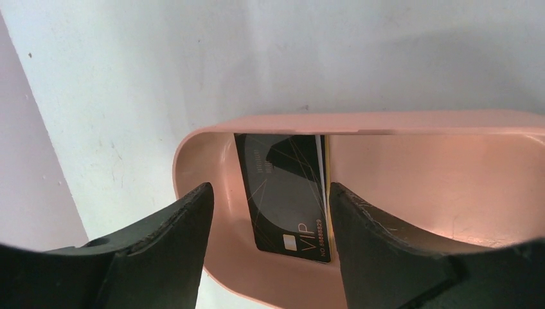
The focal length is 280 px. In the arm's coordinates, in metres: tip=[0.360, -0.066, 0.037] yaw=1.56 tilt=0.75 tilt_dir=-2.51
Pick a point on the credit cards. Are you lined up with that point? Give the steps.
Credit cards: at (286, 174)
Going straight down, the gripper lands at: (285, 177)
Offset right in the picture ≈ 0.001 m
Offset up in the picture ≈ 0.002 m
Picture right, in the arm's axes = (cos(yaw), sin(yaw)) = (cos(1.56), sin(1.56)) = (0.011, 1.000)
Picture up, in the arm's axes = (-sin(yaw), cos(yaw)) = (-1.000, 0.011)
Move = offset right · picture right + offset up · picture up = 0.001 · (0.011, 1.000) + 0.002 · (-1.000, 0.011) = (-0.002, 0.001) m
Target = tip + move = (0.360, -0.066) + (-0.002, 0.001) = (0.358, -0.065) m
Distance to move = √((-0.002)² + 0.001²) = 0.002 m
Lined up (within 0.02 m)? 0.002 < 0.02, so yes
